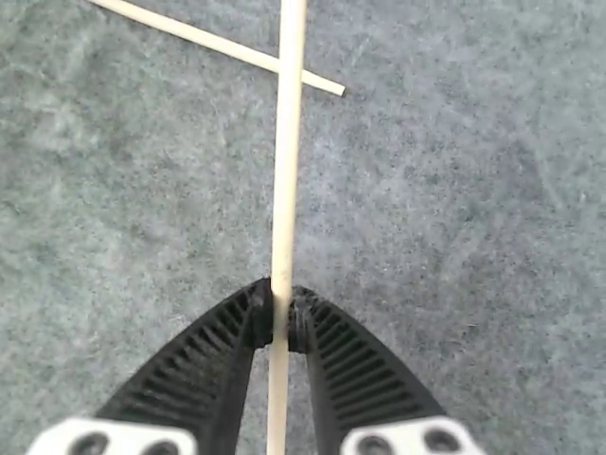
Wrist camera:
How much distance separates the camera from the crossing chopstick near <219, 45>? around 184mm
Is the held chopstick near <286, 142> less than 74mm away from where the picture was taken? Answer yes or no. no
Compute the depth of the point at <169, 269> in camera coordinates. around 158mm
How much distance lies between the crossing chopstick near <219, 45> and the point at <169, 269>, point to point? around 98mm
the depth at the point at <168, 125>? around 173mm
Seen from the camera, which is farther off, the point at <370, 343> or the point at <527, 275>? the point at <527, 275>
